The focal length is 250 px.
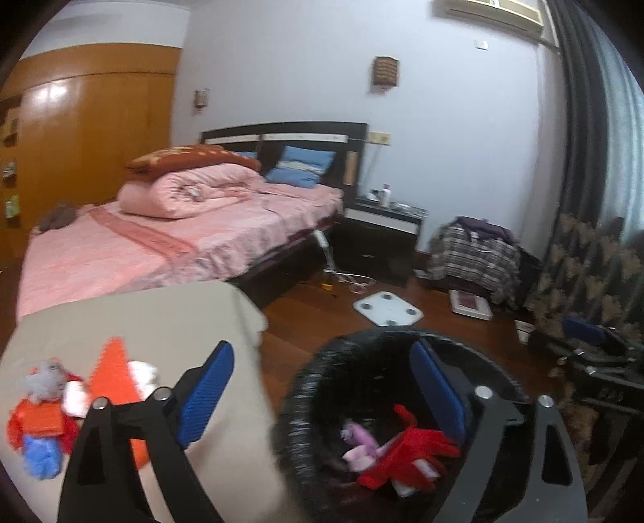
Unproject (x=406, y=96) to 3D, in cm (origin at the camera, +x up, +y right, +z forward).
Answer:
(125.6, 59.7, 133.5)

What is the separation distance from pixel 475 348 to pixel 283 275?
1.056m

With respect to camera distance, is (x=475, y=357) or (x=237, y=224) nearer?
(x=475, y=357)

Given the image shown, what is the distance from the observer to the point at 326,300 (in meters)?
1.336

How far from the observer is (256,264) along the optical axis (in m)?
1.100

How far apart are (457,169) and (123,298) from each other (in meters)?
1.836

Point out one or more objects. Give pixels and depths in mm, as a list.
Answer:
- pink sock [358, 450]: 318 mm
- red glove [410, 450]: 269 mm
- bin [305, 386]: 239 mm

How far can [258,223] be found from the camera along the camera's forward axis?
3.502ft

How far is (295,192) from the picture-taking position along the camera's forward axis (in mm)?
1531

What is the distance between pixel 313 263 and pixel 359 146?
3.036 ft

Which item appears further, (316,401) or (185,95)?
(185,95)

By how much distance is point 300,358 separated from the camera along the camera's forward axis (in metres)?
0.951

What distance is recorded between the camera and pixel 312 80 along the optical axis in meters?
1.558

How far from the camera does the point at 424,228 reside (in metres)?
1.652

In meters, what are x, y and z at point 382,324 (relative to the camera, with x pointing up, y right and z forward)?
(-0.244, 0.294, 1.155)

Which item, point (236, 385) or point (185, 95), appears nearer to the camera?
point (236, 385)

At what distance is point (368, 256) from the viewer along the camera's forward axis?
153.8 cm

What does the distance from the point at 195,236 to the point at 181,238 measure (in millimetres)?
56
